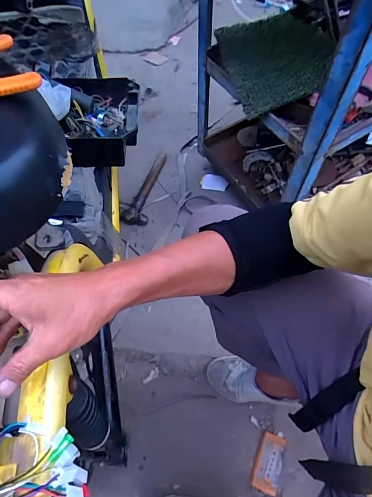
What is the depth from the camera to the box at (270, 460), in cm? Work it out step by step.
Edge pixels: (273, 433), (263, 494)
True size parallel to the image plane ≈ 13.6 cm
Size in pixels = √((273 − 263)² + (494 − 433)²) = 62 px
Focal length ≈ 350 px
Distance from the camera = focal length × true size ÷ size in pixels = 350 × 13.6 ÷ 62 = 76.8 cm
